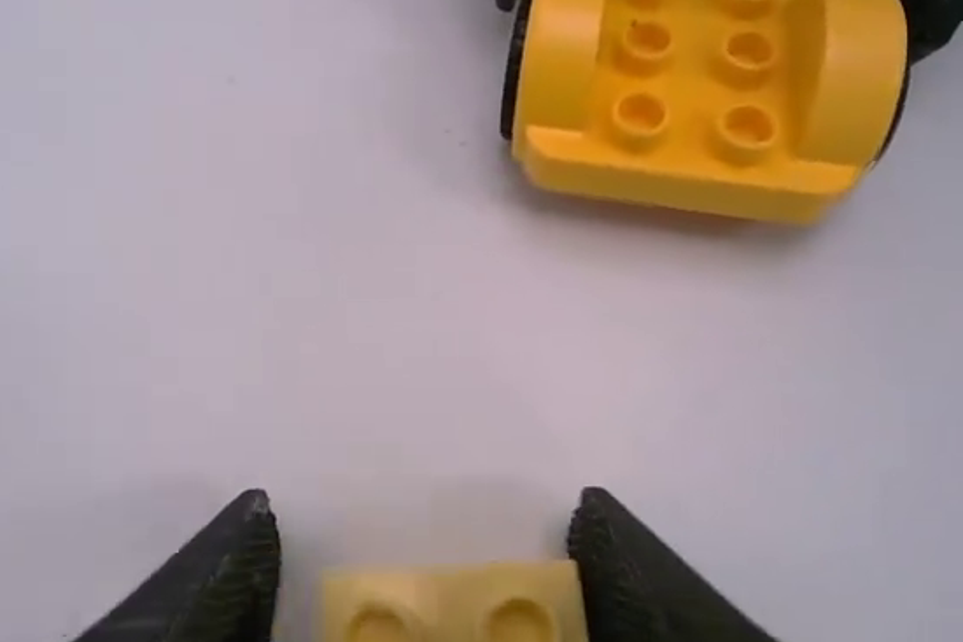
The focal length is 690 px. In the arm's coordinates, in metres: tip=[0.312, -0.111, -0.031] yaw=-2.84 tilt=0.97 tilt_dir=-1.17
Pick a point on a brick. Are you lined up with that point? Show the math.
Brick: at (456, 630)
Where the gripper would land if lowered vertically: (431, 538)
Offset right in the picture ≈ 0.005 m
Offset up in the picture ≈ -0.013 m
Picture right, in the arm's axes = (cos(yaw), sin(yaw)) = (cos(-2.84), sin(-2.84)) = (-0.955, -0.297)
Picture up, in the arm's axes = (-sin(yaw), cos(yaw)) = (0.297, -0.955)
Move = offset right · picture right + offset up · picture up = 0.005 · (-0.955, -0.297) + (-0.013) · (0.297, -0.955) = (-0.009, 0.011) m
Target = tip + move = (0.312, -0.111) + (-0.009, 0.011) = (0.303, -0.100) m
Length of the move = √((-0.009)² + 0.011²) = 0.014 m
Lined up (within 0.02 m)? 0.014 < 0.02, so yes
